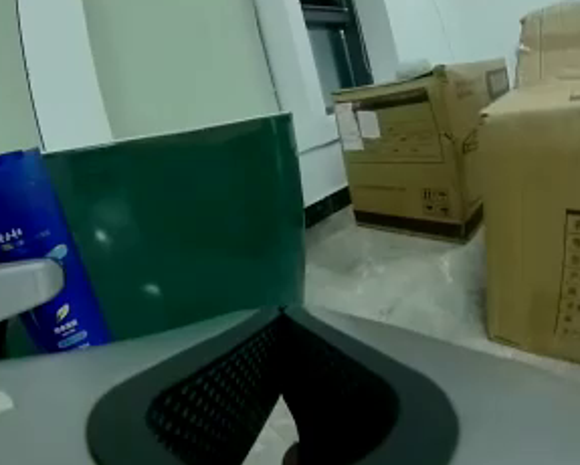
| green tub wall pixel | 190,209 |
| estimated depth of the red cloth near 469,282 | No red cloth in view |
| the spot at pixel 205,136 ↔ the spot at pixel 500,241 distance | 481 mm |
